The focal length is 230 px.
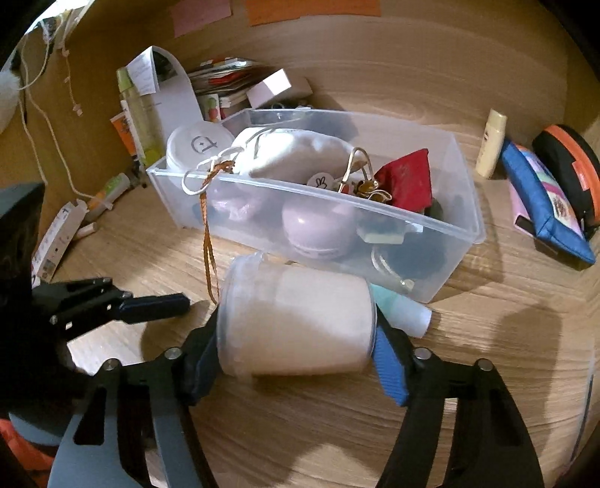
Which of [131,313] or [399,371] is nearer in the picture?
[399,371]

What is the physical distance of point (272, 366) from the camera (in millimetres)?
92

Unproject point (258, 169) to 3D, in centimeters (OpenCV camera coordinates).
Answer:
(-2.2, -4.7, 12.8)

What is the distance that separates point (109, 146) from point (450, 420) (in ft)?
1.97

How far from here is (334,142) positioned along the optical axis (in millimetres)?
158

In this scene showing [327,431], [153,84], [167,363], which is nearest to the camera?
[167,363]

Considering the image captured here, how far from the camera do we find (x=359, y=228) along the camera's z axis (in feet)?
0.40

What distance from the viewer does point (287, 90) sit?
0.855ft

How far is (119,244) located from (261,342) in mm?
258

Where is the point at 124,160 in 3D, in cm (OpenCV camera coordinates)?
(-36.0, -18.7, 36.1)

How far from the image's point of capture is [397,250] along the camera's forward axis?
121 mm

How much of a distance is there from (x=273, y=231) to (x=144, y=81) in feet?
1.01

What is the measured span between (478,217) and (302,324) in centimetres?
10.7

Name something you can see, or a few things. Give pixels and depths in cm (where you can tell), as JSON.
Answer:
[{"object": "tabletop", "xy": [338, 432], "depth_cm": 9.9}, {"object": "orange cord", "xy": [208, 240]}, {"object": "clear bin", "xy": [431, 233]}, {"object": "white drawstring pouch", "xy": [296, 154], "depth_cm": 13.8}, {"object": "red pouch", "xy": [407, 180], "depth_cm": 16.0}, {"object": "lilac round case", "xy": [319, 229], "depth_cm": 13.9}]

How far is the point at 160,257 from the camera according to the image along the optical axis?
0.21 m

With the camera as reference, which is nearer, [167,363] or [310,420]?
[167,363]

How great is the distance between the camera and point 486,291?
14.0cm

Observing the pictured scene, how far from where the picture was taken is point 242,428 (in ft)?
0.34
